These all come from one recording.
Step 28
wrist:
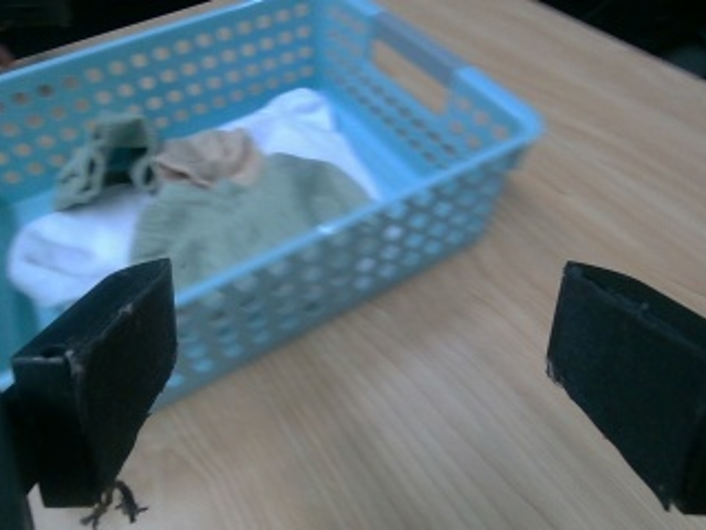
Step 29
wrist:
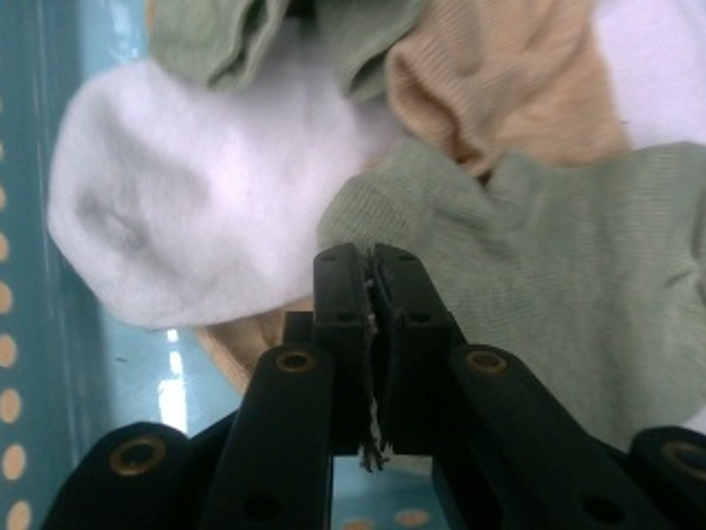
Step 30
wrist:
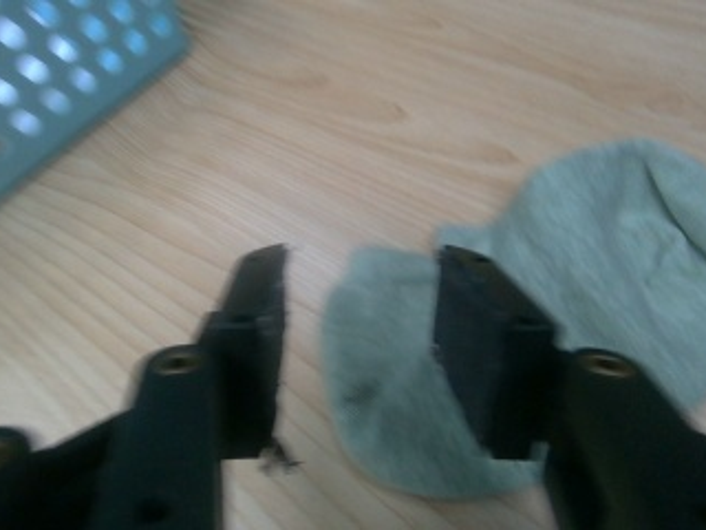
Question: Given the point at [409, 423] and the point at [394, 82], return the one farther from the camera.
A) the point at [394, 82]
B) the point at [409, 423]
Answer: A

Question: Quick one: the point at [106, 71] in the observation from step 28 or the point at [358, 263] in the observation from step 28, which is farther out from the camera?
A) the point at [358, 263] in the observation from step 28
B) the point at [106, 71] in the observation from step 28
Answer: B

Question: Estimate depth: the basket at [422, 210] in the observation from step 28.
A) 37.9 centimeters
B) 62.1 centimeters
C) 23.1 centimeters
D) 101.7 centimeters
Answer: C

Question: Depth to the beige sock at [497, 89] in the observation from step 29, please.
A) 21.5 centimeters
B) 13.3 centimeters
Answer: B

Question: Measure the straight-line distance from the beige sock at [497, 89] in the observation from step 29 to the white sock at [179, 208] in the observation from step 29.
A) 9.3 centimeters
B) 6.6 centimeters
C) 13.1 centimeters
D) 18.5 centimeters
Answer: A

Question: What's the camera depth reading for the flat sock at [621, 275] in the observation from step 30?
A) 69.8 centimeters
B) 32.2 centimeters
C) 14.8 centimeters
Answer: C

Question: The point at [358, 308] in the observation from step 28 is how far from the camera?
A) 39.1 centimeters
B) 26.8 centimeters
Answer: B

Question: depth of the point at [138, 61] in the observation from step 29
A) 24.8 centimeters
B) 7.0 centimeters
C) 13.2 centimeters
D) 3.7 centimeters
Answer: C

